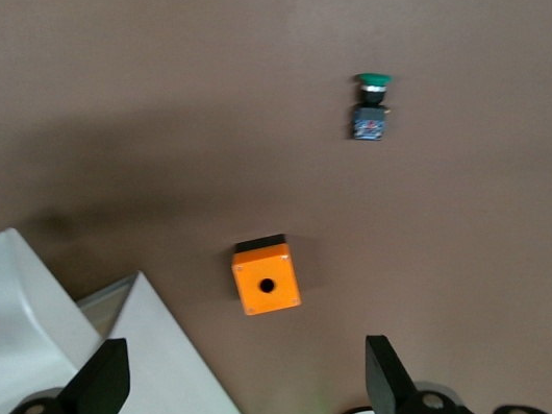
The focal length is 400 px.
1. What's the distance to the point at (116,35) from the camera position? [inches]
18.2 in, roughly.
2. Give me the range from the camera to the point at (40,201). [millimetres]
I'd say 531 mm.
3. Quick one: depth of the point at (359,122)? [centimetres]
Estimated at 49.0 cm.
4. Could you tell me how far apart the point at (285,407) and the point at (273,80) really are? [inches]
Somewhere around 20.7 in.
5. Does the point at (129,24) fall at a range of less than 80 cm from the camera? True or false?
True.
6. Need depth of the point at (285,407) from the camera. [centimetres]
It's roughly 68.0 cm from the lens.
